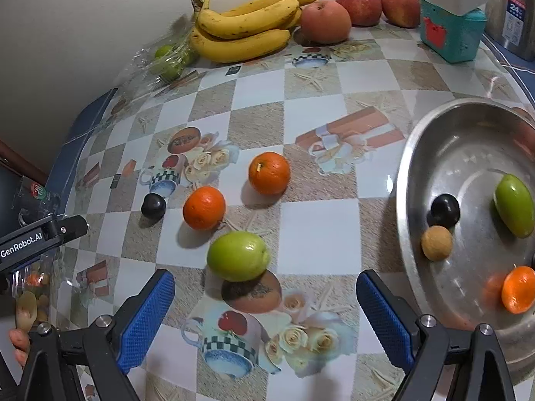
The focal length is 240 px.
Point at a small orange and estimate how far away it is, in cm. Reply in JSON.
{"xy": [206, 204], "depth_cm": 19.1}
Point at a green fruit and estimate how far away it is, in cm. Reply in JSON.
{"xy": [238, 257], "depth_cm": 16.4}
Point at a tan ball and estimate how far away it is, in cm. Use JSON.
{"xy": [437, 239], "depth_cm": 13.1}
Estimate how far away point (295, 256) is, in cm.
18.5
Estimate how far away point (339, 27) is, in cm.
23.3
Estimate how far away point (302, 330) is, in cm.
16.0
